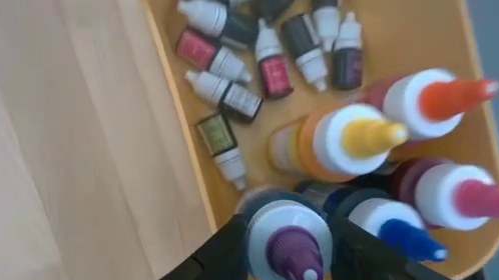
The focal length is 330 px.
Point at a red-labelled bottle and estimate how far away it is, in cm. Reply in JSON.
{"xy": [451, 190], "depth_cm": 13.1}
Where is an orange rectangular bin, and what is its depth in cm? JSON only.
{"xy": [418, 31], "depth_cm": 17.3}
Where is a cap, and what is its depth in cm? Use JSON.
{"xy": [294, 256], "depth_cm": 8.5}
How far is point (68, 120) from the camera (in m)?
0.20
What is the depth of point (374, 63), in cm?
21.3
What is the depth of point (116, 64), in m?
0.20
